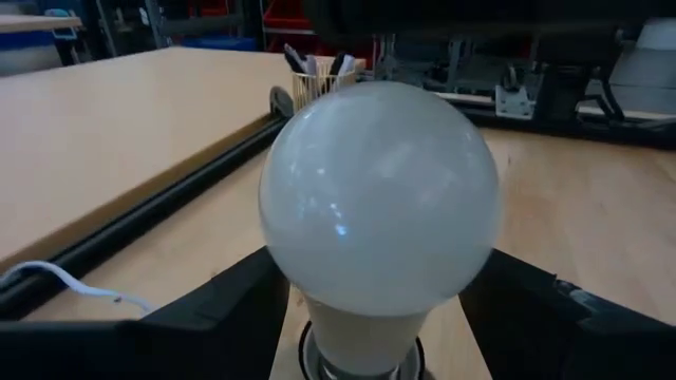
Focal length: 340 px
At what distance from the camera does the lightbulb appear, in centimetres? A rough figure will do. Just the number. 6
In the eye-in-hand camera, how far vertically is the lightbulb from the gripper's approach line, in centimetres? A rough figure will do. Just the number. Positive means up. 3
